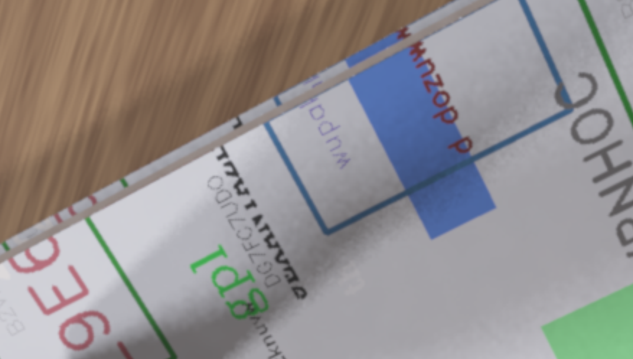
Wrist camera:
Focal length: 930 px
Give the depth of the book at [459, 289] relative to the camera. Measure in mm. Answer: The book at [459, 289] appears at a camera distance of 126 mm.
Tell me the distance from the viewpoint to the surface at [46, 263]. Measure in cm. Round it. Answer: The camera sees the surface at [46, 263] at a depth of 13 cm.
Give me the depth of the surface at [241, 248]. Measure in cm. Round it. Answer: Relative to the camera, the surface at [241, 248] sits at a depth of 12 cm.
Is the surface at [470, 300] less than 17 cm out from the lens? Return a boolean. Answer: True
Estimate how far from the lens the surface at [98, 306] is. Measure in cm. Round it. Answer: From the lens, the surface at [98, 306] is about 13 cm away.
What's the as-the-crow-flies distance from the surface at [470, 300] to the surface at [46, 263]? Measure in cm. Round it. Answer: Taking depth into account, the surface at [470, 300] and the surface at [46, 263] are 6 cm apart.
